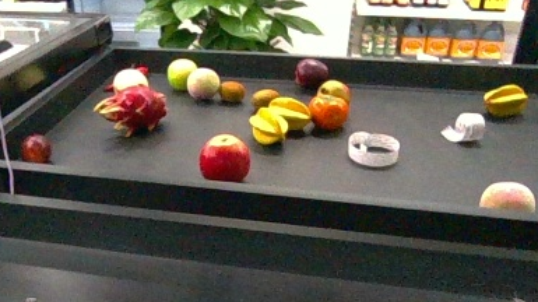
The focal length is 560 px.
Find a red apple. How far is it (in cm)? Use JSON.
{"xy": [225, 158], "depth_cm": 101.1}
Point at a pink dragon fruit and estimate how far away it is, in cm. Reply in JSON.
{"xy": [134, 106], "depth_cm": 118.3}
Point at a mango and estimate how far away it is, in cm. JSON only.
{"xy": [505, 98], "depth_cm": 125.1}
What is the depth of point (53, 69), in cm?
132.2
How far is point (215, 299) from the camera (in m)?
0.742
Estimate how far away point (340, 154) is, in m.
1.117
